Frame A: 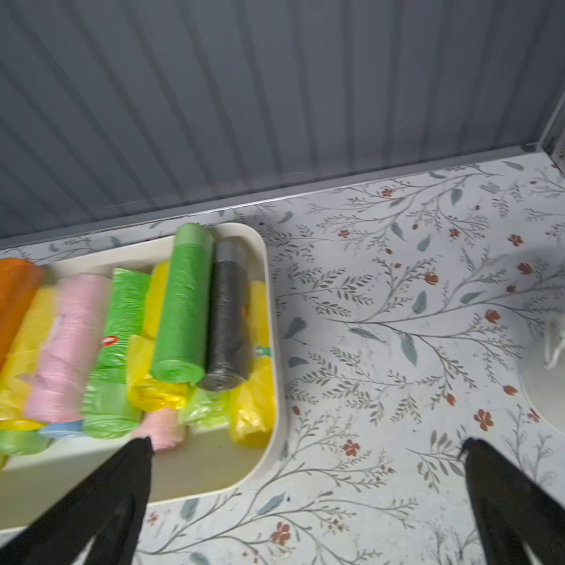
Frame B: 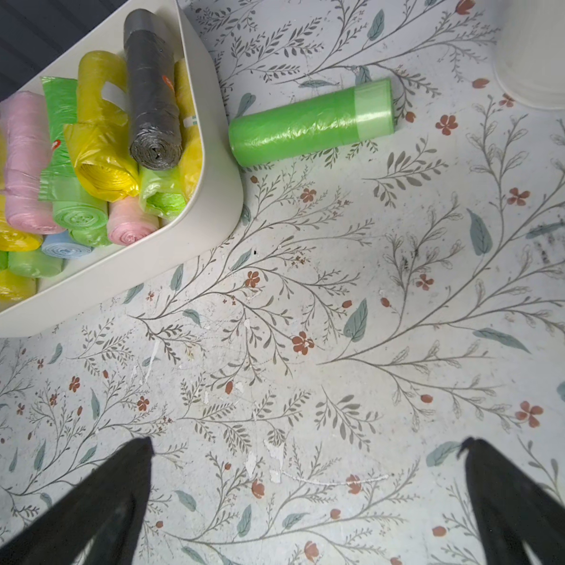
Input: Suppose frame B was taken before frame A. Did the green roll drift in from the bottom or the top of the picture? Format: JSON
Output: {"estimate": "the top"}
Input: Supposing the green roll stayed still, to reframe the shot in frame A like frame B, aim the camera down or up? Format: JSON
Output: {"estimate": "down"}
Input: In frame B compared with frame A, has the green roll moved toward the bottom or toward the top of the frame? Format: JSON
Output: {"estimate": "toward the top"}
